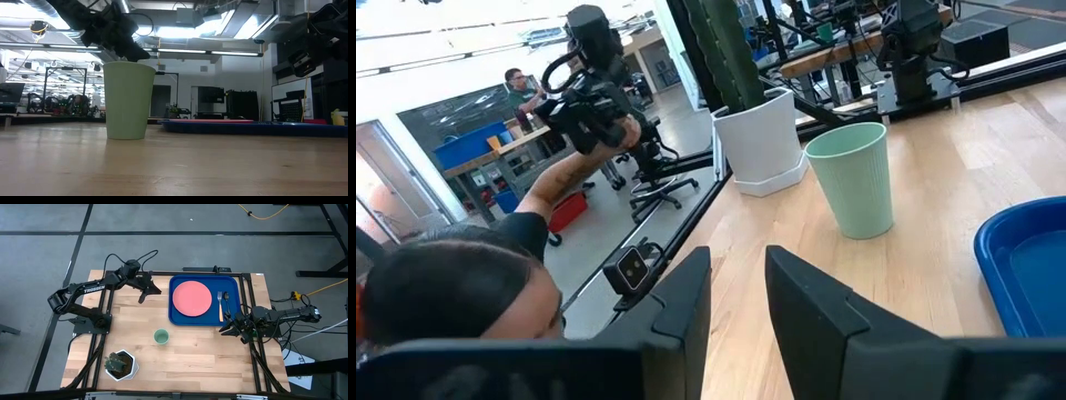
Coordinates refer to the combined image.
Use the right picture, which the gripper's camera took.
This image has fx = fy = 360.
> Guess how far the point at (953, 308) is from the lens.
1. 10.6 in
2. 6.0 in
1
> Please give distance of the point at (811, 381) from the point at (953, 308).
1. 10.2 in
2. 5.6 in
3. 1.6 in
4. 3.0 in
1
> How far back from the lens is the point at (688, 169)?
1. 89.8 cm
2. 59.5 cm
1
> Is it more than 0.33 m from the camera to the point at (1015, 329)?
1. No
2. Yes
1
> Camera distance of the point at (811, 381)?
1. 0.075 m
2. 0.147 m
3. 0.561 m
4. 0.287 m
1
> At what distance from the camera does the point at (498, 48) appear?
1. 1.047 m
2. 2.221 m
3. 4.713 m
3
